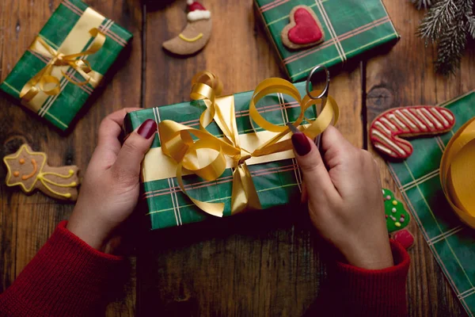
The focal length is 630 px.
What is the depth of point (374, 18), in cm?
66.3
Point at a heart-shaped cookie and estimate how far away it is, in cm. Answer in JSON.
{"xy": [302, 28], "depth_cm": 65.7}
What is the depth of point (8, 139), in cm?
69.8
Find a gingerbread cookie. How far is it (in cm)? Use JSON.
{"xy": [408, 127], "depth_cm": 67.2}
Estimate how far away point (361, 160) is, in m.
0.615
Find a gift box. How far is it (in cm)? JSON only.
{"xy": [221, 189], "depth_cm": 60.1}
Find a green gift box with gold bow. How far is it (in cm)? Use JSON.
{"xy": [227, 150], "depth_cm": 59.2}
